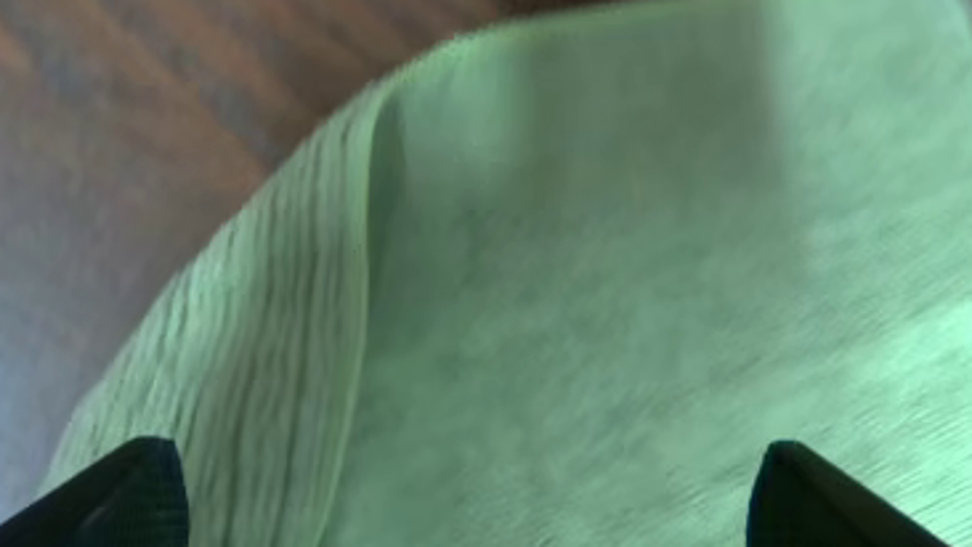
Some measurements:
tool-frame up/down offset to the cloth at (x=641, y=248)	3.3 cm down
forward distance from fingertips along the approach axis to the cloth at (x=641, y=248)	10.6 cm
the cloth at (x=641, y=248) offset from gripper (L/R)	4.3 cm to the right
